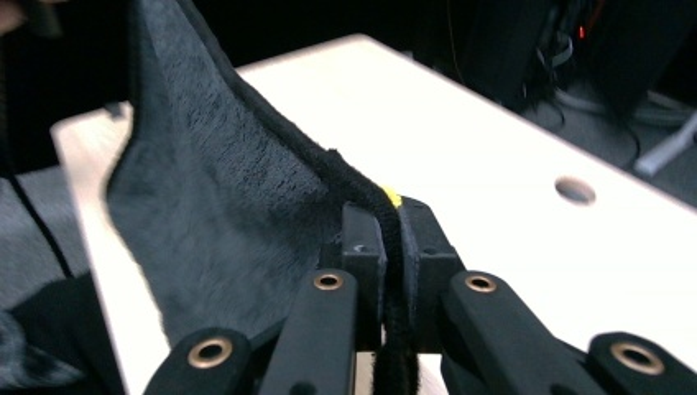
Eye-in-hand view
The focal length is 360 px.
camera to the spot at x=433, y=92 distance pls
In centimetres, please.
Maybe 60 centimetres.
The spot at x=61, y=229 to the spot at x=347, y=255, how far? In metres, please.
About 1.44 metres, straight-line.
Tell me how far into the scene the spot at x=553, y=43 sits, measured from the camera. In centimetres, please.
The camera is 175 centimetres from the spot at x=553, y=43.
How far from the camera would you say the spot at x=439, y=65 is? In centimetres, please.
It's 186 centimetres away.
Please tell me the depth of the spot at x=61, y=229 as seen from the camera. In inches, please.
Roughly 46 inches from the viewpoint.
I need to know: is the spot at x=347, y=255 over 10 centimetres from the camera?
No
